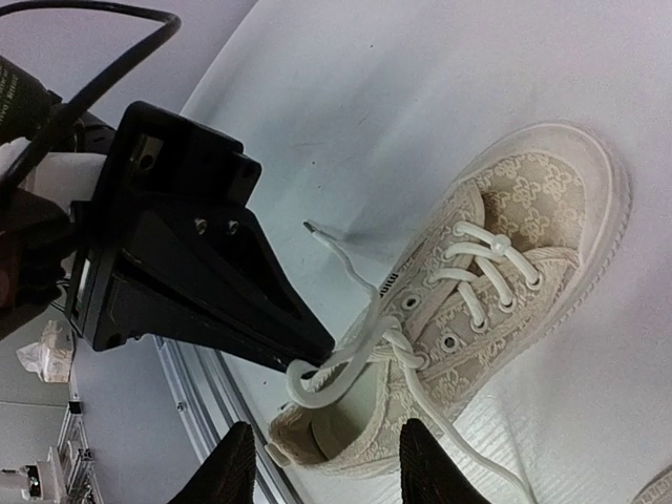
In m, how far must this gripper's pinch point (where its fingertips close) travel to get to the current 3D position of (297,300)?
0.06

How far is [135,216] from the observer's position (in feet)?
0.35

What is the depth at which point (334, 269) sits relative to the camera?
0.923ft

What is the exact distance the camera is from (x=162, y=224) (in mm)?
107

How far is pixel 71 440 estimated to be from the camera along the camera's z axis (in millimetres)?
602

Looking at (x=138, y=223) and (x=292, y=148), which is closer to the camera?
(x=138, y=223)

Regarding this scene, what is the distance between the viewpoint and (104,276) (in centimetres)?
11.4

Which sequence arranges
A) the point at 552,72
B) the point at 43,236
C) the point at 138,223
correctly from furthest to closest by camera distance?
the point at 552,72 > the point at 138,223 > the point at 43,236

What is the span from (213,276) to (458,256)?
0.365 ft

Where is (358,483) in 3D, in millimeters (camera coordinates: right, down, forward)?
(22, 166, 224)

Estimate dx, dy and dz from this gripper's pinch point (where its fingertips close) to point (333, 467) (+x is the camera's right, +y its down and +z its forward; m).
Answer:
(0.000, 0.052, 0.060)

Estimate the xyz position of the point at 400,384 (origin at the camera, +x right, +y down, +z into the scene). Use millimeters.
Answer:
(32, 58, 150)

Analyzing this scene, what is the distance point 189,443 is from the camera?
0.34 metres

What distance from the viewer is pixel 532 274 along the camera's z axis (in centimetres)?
14.2

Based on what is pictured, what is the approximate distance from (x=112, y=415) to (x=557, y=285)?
633 millimetres

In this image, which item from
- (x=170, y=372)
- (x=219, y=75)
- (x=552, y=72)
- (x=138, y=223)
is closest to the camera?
(x=138, y=223)

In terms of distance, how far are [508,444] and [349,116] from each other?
0.28 metres

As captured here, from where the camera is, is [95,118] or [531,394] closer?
[95,118]

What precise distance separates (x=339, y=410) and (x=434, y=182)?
0.16 meters

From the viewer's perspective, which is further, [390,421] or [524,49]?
[524,49]

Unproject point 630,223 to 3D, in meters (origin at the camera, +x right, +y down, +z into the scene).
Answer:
(0.170, -0.017, 0.154)

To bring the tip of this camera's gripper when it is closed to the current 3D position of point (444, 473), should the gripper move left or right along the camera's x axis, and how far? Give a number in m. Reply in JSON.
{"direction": "right", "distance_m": 0.023}

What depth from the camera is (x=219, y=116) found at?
0.47 m

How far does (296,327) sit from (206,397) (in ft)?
0.89

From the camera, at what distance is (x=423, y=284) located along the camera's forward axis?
0.17 meters

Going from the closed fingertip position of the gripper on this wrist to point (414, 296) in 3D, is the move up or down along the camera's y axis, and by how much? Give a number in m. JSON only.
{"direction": "up", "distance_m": 0.031}
